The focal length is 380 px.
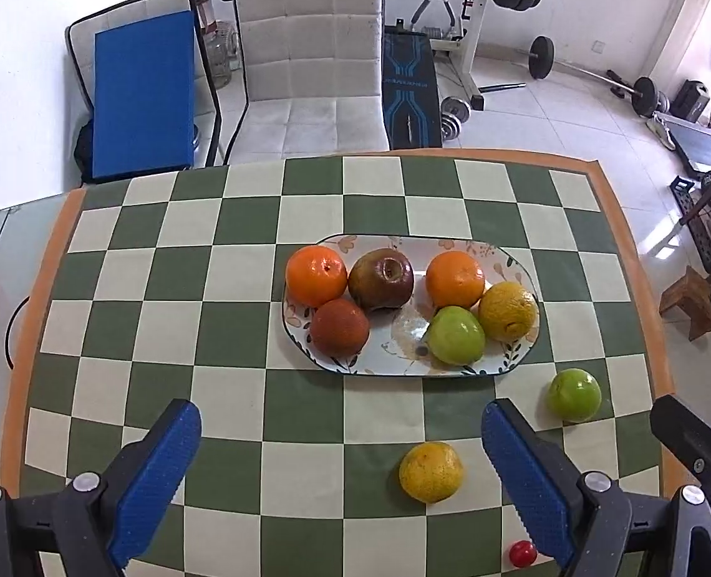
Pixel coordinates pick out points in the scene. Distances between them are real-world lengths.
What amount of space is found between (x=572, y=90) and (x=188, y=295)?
2537 millimetres

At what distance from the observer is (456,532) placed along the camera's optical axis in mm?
309

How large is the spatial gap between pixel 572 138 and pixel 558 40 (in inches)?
32.55

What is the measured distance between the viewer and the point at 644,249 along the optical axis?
1.375 metres

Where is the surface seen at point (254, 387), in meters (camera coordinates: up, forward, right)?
(-0.101, 0.369, -0.102)

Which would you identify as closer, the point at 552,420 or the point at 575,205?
the point at 552,420

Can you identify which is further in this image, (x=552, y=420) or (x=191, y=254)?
(x=191, y=254)

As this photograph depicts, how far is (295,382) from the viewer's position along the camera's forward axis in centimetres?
37.3

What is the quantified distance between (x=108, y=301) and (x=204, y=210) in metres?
0.172

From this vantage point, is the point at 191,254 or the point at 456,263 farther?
the point at 191,254

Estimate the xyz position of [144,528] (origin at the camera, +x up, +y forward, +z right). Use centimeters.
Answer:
(-5.7, 6.8, -5.0)

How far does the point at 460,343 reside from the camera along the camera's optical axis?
0.343 meters

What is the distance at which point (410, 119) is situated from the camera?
55.93 inches

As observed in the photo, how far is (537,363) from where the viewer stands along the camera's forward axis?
0.389 metres

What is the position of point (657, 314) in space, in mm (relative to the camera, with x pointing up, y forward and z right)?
(-35, 417, 428)

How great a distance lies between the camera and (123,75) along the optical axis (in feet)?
2.453

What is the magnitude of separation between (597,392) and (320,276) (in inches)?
12.15

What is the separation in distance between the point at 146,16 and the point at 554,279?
110.0 centimetres

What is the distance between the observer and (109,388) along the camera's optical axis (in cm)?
35.6

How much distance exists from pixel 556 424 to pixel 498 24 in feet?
7.678

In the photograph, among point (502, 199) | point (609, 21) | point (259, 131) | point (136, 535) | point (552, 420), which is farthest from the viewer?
point (609, 21)

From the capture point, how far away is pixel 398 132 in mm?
1402

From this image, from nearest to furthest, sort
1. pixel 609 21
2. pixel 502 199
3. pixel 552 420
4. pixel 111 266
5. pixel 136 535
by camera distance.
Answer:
pixel 136 535
pixel 552 420
pixel 111 266
pixel 502 199
pixel 609 21
